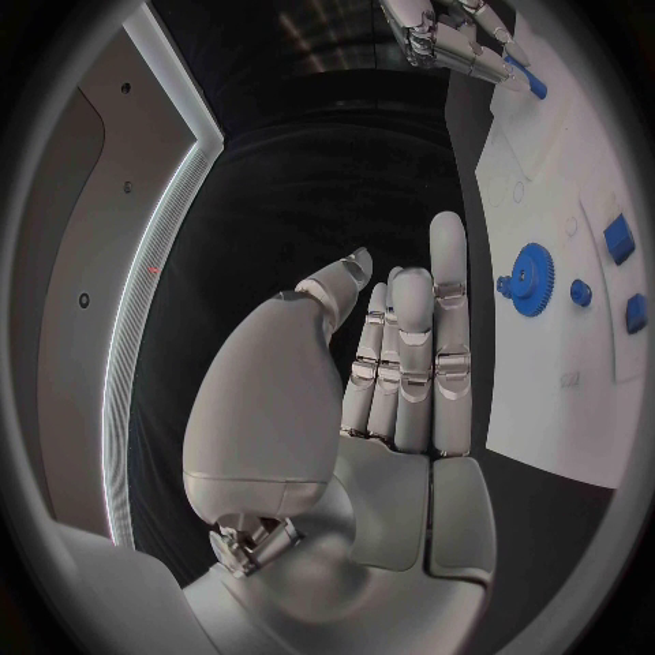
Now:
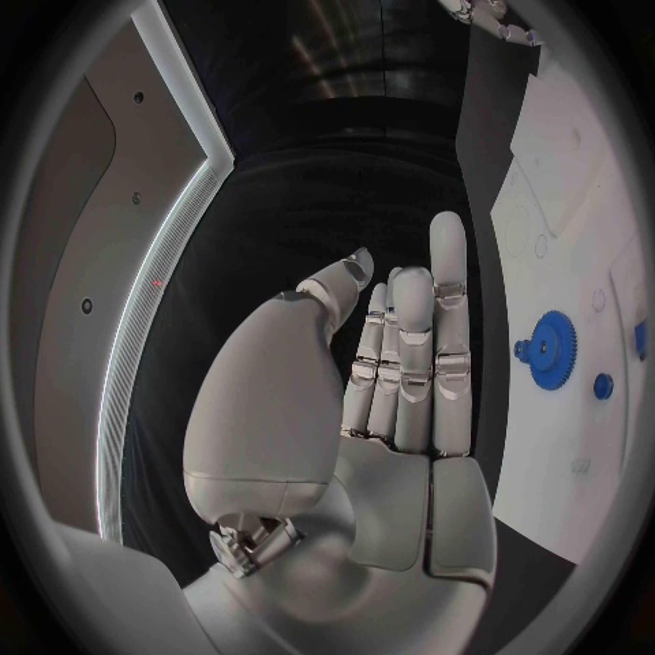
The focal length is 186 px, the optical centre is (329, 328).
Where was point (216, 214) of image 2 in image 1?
[208, 195]
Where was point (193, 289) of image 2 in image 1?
[189, 271]
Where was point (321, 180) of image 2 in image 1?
[313, 153]
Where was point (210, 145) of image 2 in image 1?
[199, 127]
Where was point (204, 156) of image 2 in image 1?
[193, 138]
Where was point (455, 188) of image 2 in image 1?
[446, 157]
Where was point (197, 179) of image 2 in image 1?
[187, 162]
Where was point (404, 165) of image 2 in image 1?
[395, 136]
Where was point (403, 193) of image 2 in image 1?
[394, 162]
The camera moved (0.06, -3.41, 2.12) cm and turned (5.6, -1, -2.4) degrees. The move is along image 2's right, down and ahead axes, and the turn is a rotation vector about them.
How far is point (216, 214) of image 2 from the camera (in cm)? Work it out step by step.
In image 1: (208, 195)
Lens distortion: too large to triangulate
Depth ≈ 111.9 cm
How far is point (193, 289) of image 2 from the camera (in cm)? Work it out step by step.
In image 1: (189, 271)
Lens distortion: too large to triangulate
Depth ≈ 91.4 cm
